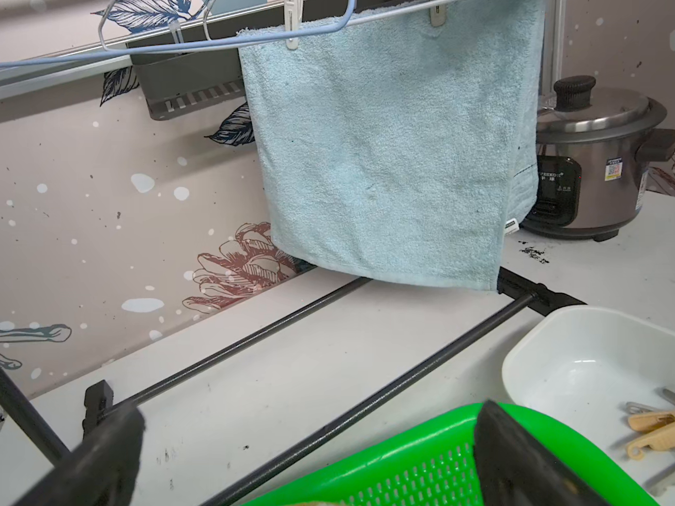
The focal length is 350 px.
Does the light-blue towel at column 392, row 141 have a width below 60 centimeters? yep
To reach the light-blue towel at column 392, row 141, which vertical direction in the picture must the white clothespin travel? down
